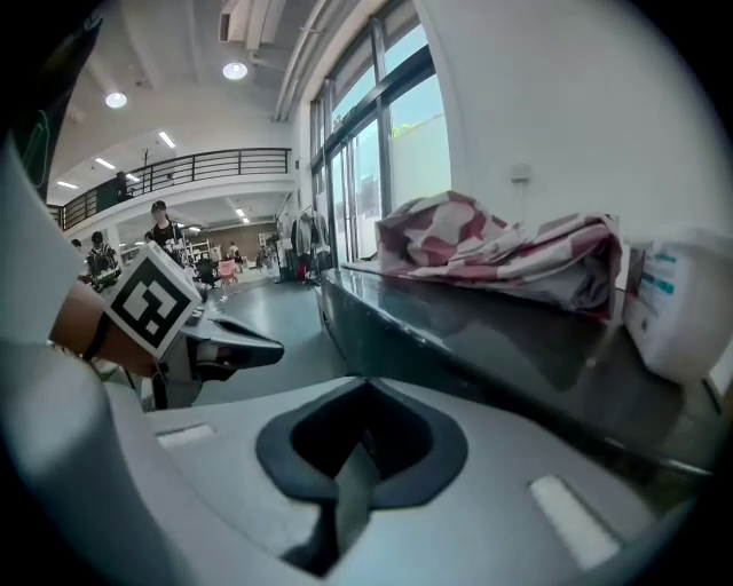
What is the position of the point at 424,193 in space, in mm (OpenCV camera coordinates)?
(492, -885, 1353)

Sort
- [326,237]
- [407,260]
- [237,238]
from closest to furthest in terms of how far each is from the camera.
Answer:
[407,260] < [326,237] < [237,238]

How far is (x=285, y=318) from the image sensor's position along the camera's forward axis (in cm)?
204.3

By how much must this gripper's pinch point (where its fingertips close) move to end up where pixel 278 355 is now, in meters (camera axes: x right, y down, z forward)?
(-0.097, 0.018, 0.077)

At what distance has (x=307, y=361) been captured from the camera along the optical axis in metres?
1.302

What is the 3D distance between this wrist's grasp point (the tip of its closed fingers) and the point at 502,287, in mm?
182

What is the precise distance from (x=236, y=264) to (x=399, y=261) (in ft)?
20.508

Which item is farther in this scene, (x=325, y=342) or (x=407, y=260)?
(x=325, y=342)

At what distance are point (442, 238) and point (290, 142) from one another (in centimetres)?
609.5

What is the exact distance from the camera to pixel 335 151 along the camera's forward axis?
8.255 ft

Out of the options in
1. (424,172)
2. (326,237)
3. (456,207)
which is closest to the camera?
(456,207)

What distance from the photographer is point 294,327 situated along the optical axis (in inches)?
71.44

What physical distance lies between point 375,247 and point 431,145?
1.299 m

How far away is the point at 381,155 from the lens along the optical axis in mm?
1591

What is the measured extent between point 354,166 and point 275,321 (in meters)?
2.385

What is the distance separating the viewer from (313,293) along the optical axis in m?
2.915

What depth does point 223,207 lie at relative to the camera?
408.7cm

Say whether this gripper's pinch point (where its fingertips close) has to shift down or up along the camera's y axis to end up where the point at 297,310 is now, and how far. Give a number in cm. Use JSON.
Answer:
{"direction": "down", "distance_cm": 16.3}

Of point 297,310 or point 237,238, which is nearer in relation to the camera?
point 297,310

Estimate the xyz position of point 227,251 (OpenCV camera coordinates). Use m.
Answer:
(-4.564, -1.423, 4.637)

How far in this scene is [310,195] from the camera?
3796 mm

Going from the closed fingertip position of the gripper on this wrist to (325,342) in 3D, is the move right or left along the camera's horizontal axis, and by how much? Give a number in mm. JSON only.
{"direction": "left", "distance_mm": 380}

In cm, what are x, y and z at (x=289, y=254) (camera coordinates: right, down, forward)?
(-199.0, -101.9, 409.5)

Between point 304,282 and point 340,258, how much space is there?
3.829 feet

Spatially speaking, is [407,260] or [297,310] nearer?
[407,260]

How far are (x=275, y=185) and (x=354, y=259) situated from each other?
12.188ft

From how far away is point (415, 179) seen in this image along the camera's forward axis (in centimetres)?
138.9
